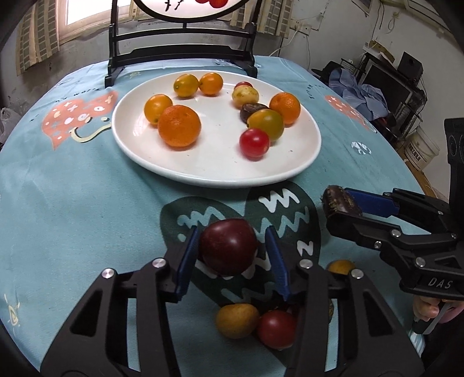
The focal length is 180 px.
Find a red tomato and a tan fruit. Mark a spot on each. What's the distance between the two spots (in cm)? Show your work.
Red tomato: at (255, 143), depth ≈ 16.6 cm
Tan fruit: at (237, 320), depth ≈ 8.3 cm
Difference across the image ≈ 12.1 cm
Depth difference = 16.6 - 8.3 = 8.3 cm
Distance = sqrt(difference across the image^2 + depth difference^2) = sqrt(12.1^2 + 8.3^2) = 14.7 cm
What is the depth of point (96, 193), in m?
0.131
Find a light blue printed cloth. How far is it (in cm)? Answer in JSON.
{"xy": [79, 210], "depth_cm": 11.7}
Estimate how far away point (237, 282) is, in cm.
11.6
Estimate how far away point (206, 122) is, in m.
0.213
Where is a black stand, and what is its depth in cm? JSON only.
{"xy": [242, 56], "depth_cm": 39.1}
